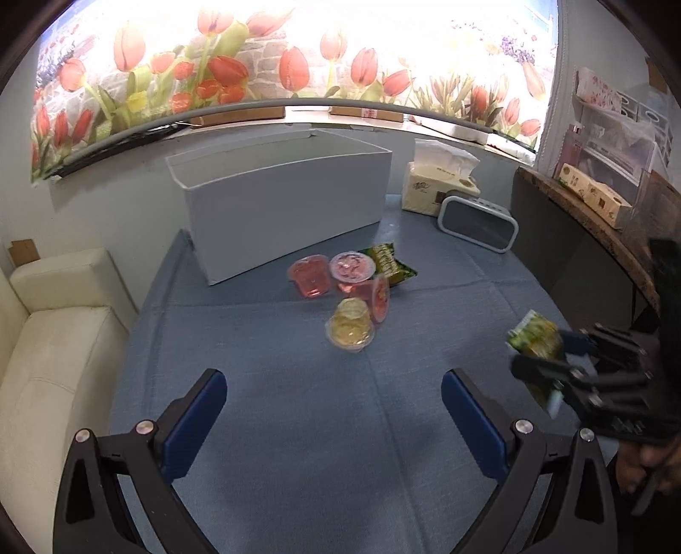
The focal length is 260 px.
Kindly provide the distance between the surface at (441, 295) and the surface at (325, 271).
Approximately 14.2 centimeters
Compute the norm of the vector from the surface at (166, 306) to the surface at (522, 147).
Approximately 97.0 centimeters
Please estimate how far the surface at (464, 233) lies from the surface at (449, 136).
Approximately 39.7 centimeters
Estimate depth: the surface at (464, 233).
Approximately 39.9 centimeters
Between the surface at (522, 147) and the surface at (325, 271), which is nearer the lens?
The surface at (325, 271)
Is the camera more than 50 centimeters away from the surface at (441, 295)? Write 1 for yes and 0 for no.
0
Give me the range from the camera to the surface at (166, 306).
Approximately 25.4 centimeters
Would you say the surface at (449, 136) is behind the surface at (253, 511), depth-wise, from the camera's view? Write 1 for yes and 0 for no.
1
